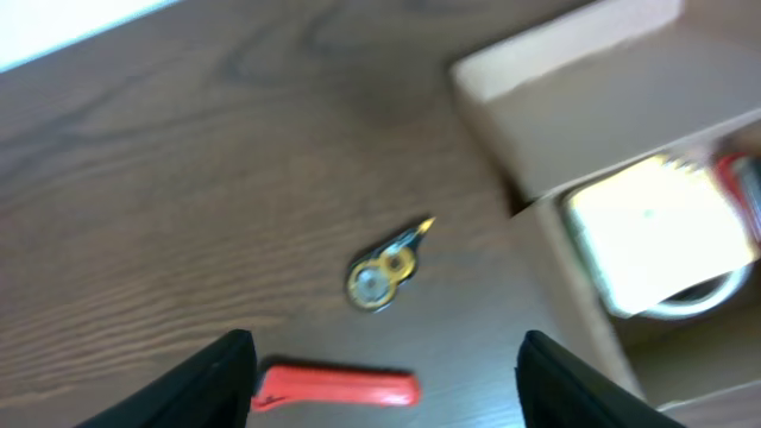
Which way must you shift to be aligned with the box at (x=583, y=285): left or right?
Right
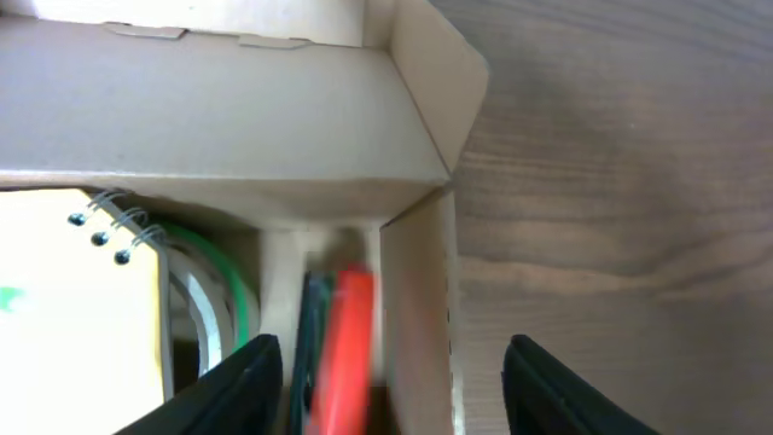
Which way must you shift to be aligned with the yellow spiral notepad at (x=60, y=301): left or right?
Left
